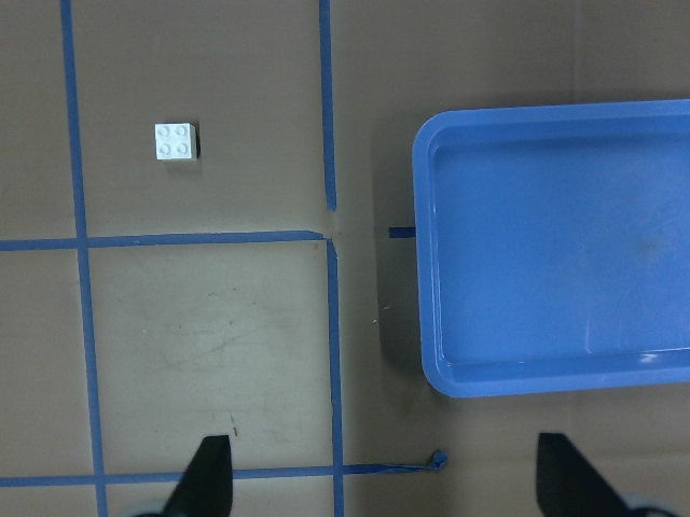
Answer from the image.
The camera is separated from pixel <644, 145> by 48 centimetres.
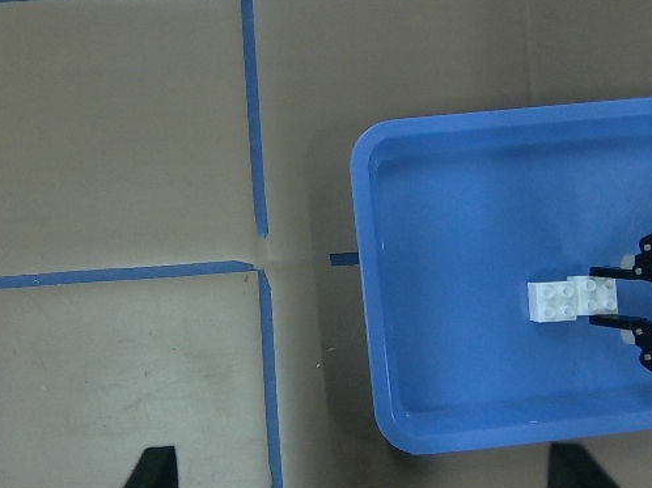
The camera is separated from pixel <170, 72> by 51 centimetres.
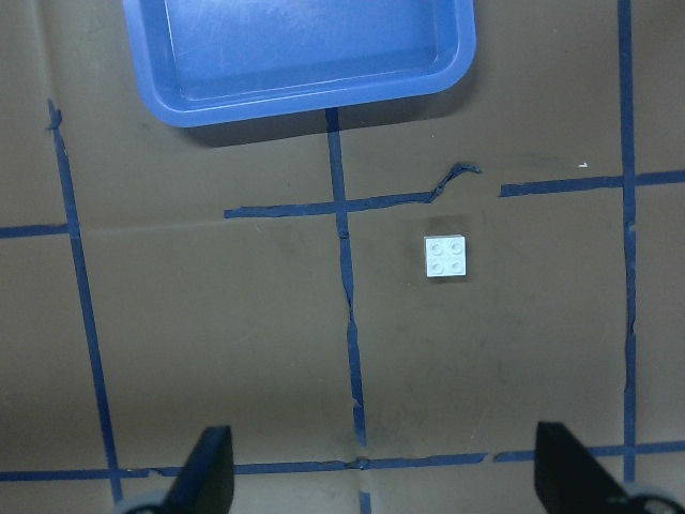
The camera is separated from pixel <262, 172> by 42 centimetres.
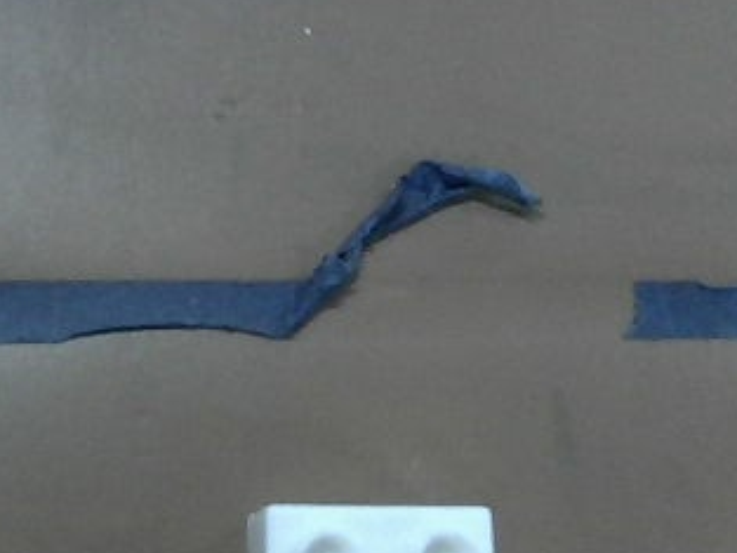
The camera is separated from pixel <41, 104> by 18 centimetres.
